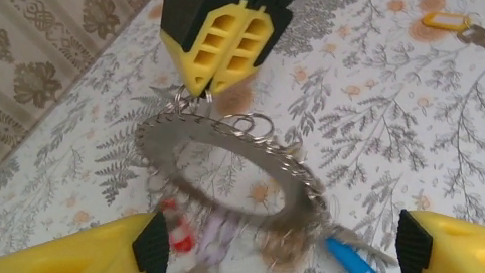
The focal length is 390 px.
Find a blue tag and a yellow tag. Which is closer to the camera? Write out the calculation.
Blue tag: at (357, 267), depth ≈ 26.5 cm
Yellow tag: at (445, 20), depth ≈ 40.5 cm
Compare the depths: 26.5 < 40.5
Answer: blue tag
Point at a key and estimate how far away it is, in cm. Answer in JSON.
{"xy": [474, 34], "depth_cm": 38.4}
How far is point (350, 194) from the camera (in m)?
0.318
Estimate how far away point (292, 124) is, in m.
0.384
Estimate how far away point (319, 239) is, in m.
0.302
